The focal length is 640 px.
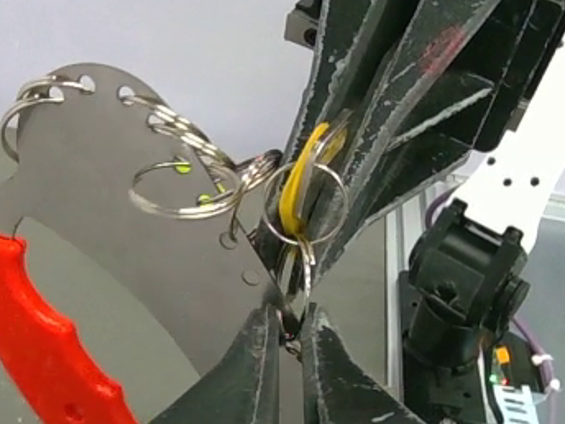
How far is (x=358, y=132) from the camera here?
0.140 m

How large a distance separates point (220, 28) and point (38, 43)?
0.227 m

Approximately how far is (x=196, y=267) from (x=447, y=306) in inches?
14.92

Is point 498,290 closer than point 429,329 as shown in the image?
Yes

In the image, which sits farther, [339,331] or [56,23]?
[56,23]

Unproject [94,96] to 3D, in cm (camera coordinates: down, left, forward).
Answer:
(-2.5, 4.1, 14.2)

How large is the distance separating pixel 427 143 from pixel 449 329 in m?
0.364

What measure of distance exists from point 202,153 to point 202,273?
28 millimetres

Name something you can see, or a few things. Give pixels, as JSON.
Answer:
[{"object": "keyring", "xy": [161, 209]}, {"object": "small ring", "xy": [304, 204]}]

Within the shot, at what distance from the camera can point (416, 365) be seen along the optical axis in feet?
1.802

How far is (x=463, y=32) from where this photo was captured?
138 millimetres

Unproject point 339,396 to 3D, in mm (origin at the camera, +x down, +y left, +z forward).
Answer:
(27, -8, 92)

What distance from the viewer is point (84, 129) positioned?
5.72 inches

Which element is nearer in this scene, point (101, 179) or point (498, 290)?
point (101, 179)

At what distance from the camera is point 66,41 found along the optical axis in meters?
0.774

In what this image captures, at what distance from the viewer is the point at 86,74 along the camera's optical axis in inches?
5.52

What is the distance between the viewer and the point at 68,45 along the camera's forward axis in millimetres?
777

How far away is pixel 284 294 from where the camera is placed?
0.472 feet
